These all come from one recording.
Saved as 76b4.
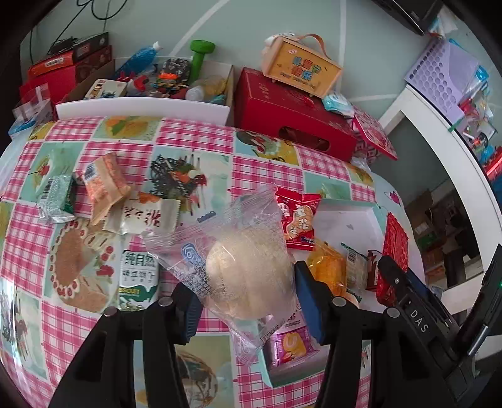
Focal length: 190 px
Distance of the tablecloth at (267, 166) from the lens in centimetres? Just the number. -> 30.2
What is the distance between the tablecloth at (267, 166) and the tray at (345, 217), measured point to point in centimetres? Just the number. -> 16.7
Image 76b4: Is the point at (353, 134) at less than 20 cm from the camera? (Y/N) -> N
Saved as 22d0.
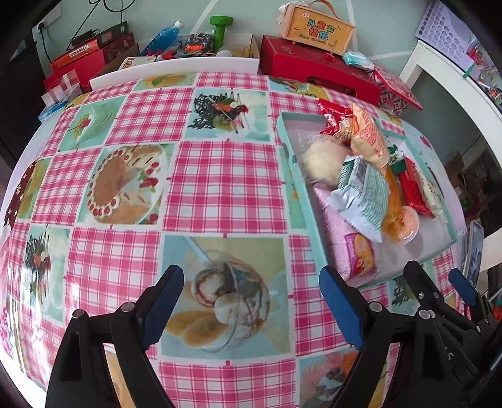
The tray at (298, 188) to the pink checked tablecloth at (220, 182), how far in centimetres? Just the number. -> 8.4
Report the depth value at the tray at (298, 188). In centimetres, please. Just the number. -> 20.0
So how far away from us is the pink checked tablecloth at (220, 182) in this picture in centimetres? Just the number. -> 20.4
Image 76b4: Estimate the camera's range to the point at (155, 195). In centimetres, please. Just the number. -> 23.0
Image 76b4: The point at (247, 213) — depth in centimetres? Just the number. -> 11.4
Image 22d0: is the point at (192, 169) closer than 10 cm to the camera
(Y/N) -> N
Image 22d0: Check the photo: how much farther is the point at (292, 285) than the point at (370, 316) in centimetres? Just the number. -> 10.5
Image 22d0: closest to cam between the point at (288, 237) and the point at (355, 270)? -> point at (355, 270)
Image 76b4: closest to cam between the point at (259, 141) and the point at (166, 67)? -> point at (259, 141)
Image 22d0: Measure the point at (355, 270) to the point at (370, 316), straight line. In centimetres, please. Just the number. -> 8.8
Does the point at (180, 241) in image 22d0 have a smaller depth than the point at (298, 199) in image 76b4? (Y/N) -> Y
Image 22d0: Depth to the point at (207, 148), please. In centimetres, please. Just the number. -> 22.3
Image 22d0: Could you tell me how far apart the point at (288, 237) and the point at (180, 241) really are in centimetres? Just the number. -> 10.5
